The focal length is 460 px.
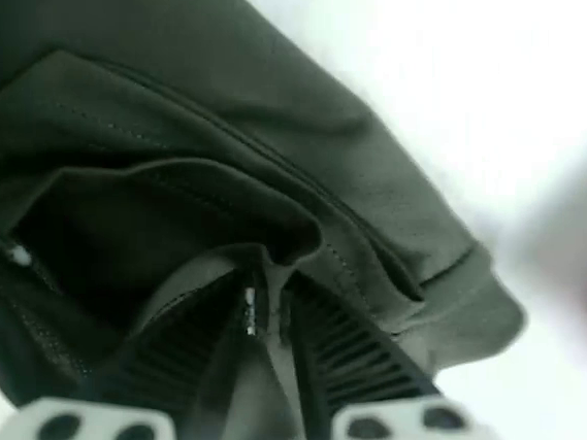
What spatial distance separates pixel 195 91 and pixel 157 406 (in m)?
0.076

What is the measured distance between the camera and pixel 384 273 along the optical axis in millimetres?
137

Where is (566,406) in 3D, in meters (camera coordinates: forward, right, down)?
(0.169, 0.099, 0.067)

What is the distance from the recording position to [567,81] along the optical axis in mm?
115

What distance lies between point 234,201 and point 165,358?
0.050 metres

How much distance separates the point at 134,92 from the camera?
11.8 cm

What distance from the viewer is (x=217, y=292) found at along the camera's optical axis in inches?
4.54

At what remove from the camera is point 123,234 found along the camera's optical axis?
0.138m

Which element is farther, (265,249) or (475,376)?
(475,376)

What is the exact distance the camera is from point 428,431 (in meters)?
0.075

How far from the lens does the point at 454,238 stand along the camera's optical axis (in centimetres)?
13.6

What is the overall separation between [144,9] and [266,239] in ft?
0.219

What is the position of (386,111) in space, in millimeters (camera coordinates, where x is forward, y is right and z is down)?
(122, 24, -28)

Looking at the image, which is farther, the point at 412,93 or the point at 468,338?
the point at 468,338

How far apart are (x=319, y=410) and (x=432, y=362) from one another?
85 mm

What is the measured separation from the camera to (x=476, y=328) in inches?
5.84

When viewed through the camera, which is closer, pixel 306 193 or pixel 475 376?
pixel 306 193

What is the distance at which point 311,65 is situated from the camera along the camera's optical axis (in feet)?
0.380

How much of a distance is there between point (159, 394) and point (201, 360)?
11 millimetres

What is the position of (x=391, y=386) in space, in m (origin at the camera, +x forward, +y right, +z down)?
(0.087, 0.018, 0.031)

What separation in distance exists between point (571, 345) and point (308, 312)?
10.2 cm
